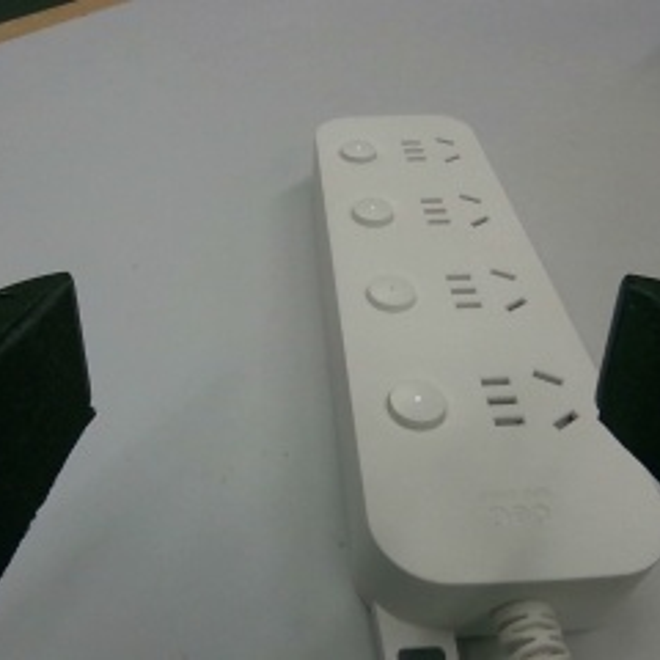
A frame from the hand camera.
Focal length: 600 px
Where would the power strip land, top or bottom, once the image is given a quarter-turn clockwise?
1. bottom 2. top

1. bottom

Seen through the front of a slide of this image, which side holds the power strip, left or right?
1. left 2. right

2. right

